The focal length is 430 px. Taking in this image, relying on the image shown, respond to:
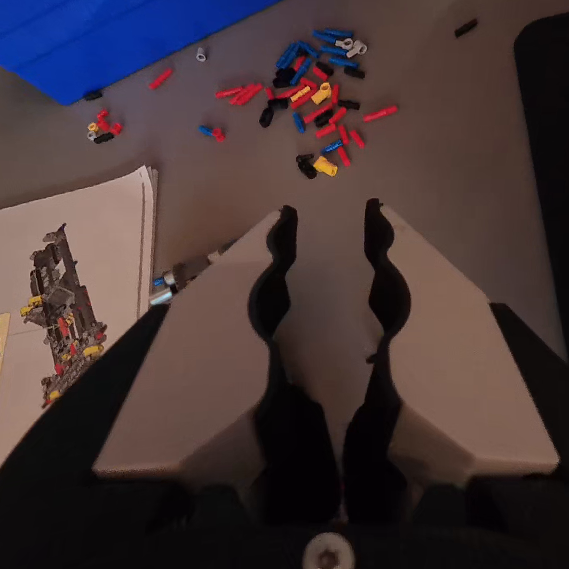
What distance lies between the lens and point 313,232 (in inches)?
11.16

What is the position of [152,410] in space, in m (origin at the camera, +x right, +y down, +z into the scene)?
(-0.021, 0.021, 0.076)

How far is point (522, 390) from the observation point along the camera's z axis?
0.072 m

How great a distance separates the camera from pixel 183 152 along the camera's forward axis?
0.346 meters

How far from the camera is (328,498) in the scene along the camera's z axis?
23.2 cm

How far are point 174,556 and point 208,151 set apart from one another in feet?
1.040

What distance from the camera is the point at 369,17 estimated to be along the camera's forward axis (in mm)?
321

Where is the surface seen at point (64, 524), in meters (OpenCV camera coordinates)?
(-0.028, 0.031, 0.062)

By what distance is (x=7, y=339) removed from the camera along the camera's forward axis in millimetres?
347

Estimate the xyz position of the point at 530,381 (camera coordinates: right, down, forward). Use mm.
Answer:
(45, 17, 73)

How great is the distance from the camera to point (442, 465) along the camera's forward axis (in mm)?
65

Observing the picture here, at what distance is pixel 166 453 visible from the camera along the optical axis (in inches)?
2.72

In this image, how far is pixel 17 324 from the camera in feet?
1.141
